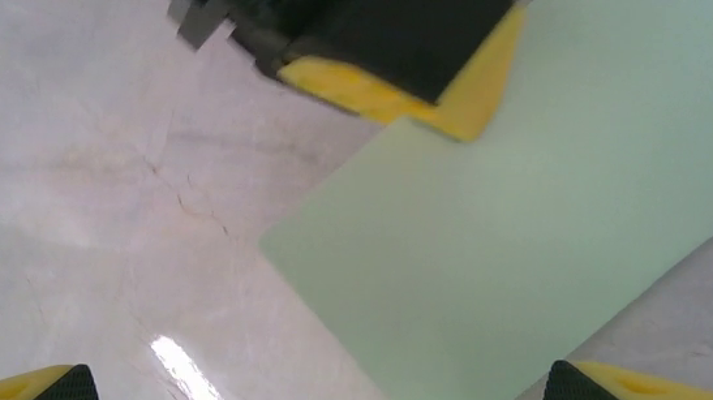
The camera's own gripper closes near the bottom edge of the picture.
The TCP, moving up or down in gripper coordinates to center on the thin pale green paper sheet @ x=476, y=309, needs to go 32 mm down.
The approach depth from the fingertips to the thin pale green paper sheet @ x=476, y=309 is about 64 mm.
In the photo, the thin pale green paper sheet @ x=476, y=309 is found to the right of the gripper.
